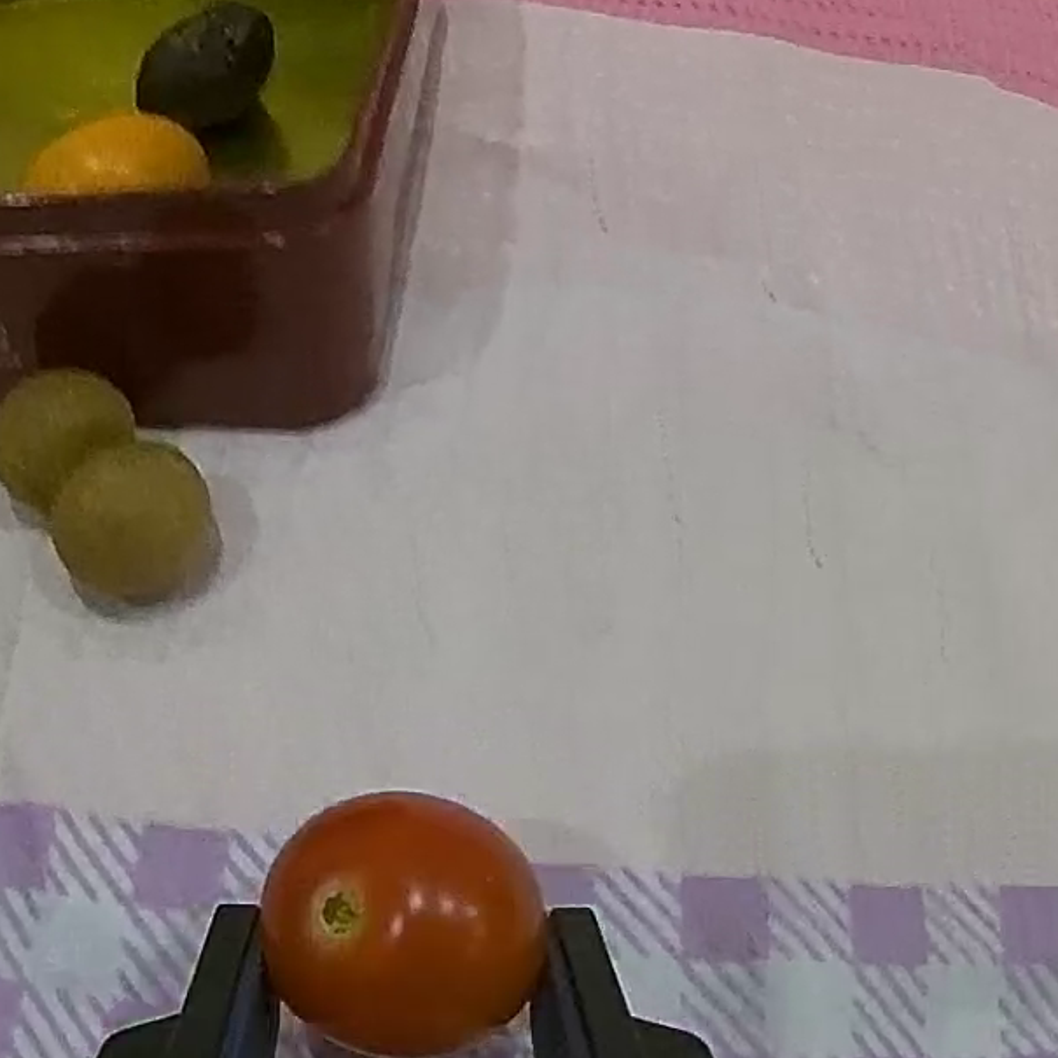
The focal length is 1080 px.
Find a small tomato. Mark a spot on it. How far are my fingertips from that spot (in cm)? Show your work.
Where the fingertips would meet: pixel (406, 963), depth ≈ 12.9 cm
Small tomato: pixel (404, 922), depth ≈ 10.2 cm
Forward = object depth - fingertip depth = 10.2 - 12.9 = -2.7 cm
Right of the fingertips ≈ 0.0 cm
Down from the fingertips ≈ -1.2 cm
Distance = sqrt(forward^2 + right^2 + down^2) = sqrt((-2.7)^2 + 0.0^2 + (-1.2)^2) = 3.0 cm
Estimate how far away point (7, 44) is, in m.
0.267
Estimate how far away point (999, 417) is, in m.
0.191
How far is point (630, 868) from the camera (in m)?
0.149
